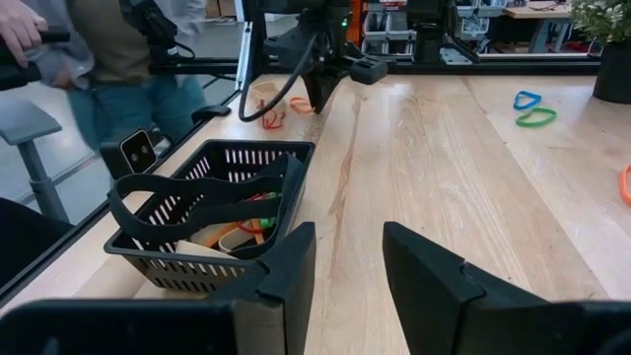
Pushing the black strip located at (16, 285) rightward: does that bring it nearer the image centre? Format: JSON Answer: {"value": "yes"}
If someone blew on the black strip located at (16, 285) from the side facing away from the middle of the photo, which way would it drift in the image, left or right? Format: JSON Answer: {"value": "right"}
